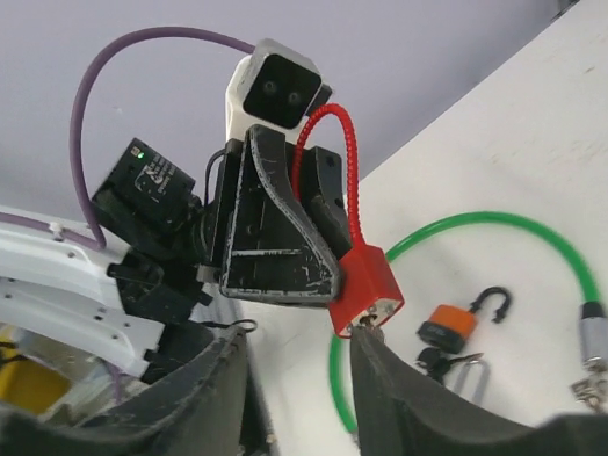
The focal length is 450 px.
To center on the rigid red lock at (369, 298), the arm must translate right.
The straight-line distance between the gripper tips and the silver cylinder is thirty-one centimetres.
The picture puts the rigid red lock at (369, 298) at a depth of nineteen centimetres.
